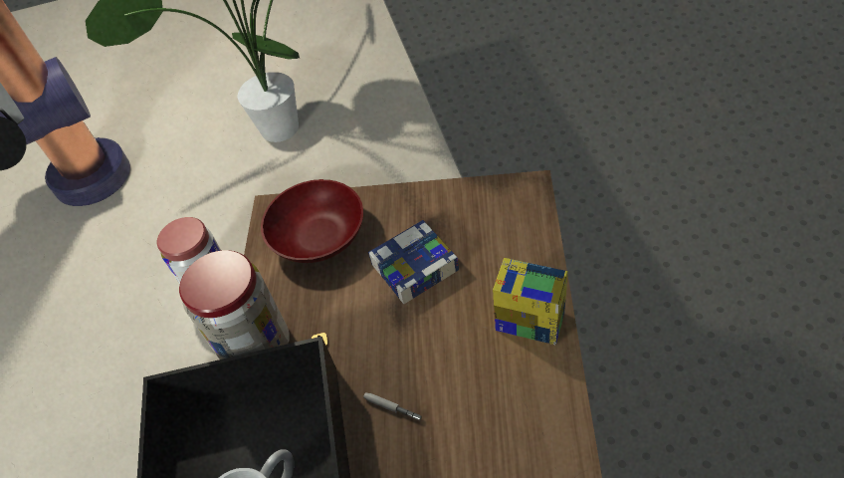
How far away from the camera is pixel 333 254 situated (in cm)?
89.7

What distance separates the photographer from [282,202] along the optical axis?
96.8 centimetres

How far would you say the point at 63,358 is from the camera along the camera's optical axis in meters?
0.889

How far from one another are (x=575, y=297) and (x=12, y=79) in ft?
4.677

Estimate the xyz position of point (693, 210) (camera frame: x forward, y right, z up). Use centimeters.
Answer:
(203.5, 78.9, 8.3)

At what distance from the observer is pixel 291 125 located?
107.8 centimetres

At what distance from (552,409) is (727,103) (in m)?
1.855

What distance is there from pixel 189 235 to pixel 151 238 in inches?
7.30

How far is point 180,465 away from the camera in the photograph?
77.6 centimetres

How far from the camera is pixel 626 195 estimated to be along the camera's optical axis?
6.887ft

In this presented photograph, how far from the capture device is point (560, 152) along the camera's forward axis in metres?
2.239

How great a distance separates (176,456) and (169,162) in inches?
19.32

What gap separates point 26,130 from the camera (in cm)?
94.0

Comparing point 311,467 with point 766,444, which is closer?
point 311,467

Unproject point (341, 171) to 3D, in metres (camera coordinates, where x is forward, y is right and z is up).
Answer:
(1.036, -0.119, 0.099)

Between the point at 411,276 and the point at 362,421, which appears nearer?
the point at 362,421

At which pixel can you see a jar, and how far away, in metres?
(232, 305), 0.735 metres

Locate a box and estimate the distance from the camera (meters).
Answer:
(529, 300), 0.761 meters

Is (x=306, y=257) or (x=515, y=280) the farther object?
(x=306, y=257)
